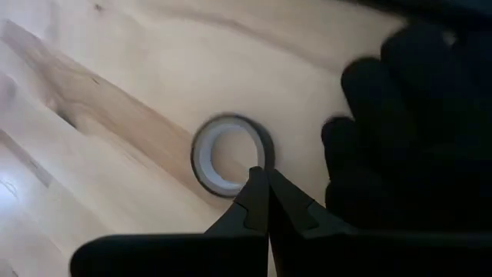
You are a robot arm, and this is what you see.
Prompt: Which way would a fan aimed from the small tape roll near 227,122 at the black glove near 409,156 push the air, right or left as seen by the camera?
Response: right

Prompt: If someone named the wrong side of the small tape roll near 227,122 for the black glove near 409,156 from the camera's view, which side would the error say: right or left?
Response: left

